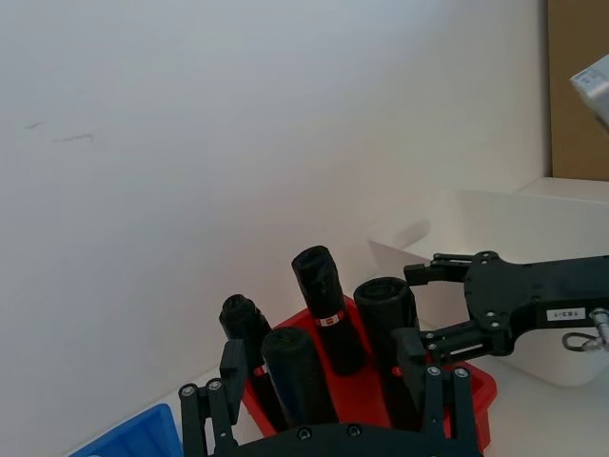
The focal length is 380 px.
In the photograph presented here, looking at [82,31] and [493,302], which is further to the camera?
[82,31]

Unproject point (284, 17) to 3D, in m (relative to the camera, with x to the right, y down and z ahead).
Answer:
(-0.030, -0.274, 0.498)

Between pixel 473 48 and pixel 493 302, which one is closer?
pixel 493 302

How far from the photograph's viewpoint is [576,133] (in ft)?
2.474

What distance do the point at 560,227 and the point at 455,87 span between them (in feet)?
1.042

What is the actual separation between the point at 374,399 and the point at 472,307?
0.215 m

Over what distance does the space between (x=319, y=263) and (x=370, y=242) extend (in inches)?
5.80

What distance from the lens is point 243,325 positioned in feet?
1.165

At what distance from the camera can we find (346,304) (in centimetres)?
44.3

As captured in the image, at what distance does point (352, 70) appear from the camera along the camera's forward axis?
0.563 metres

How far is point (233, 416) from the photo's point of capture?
158mm

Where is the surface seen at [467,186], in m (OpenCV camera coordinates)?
(0.316, -0.072, 0.731)

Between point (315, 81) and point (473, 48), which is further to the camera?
point (473, 48)

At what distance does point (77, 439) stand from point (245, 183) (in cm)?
39.4

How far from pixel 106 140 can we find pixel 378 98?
396 mm

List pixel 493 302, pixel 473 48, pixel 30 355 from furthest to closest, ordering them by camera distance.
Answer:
pixel 473 48, pixel 30 355, pixel 493 302

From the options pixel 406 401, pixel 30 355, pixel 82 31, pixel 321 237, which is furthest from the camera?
pixel 321 237

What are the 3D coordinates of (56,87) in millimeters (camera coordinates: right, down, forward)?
(-267, -145, 397)

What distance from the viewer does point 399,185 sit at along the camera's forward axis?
0.648m

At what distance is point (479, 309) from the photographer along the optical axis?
0.251 meters

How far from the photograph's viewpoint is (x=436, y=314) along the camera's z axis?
18.41 inches

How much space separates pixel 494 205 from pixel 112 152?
518 millimetres

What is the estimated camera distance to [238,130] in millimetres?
498
